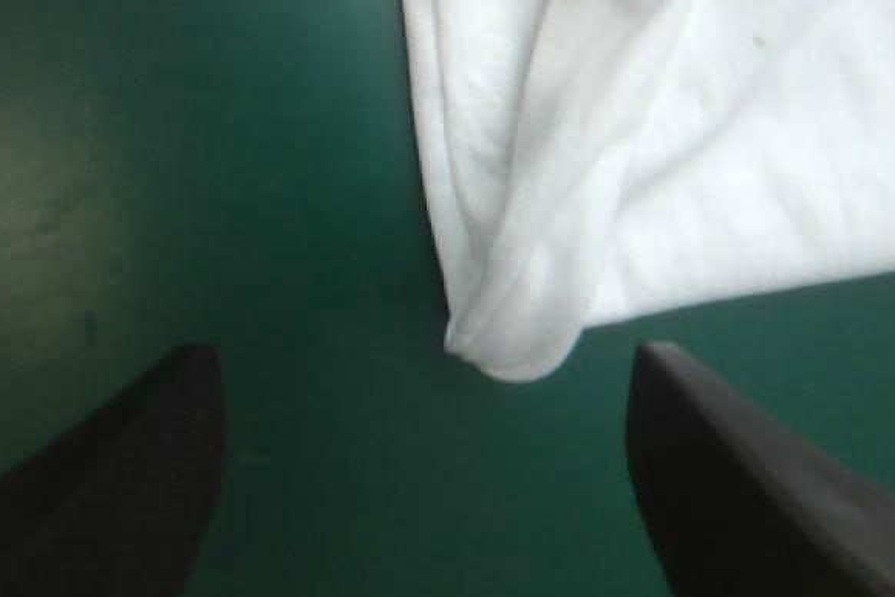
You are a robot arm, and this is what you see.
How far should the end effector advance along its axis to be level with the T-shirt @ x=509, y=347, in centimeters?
Something like 4.4 centimeters.
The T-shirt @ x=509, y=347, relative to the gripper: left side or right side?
It's right for the T-shirt @ x=509, y=347.
